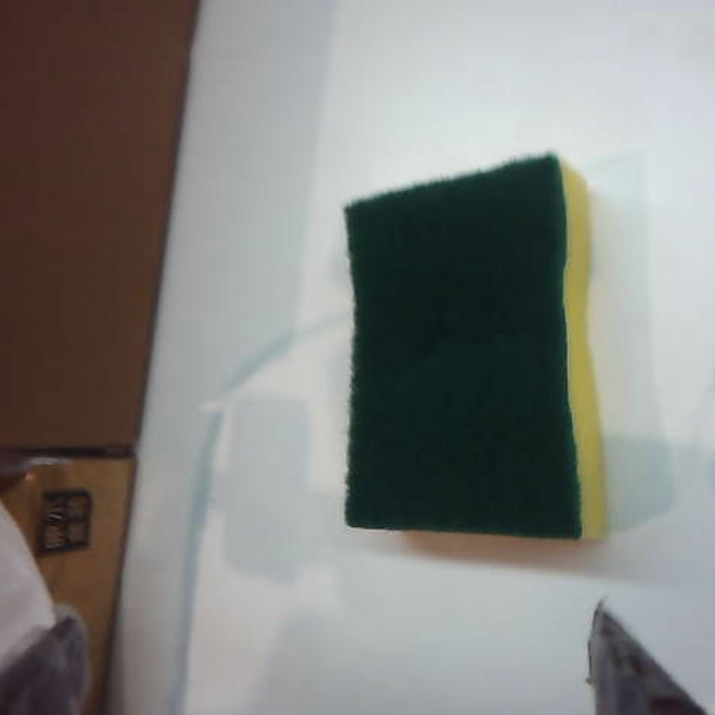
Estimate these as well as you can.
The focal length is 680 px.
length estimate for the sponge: 10.1 cm
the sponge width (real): 7.0 cm
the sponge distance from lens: 18.7 cm
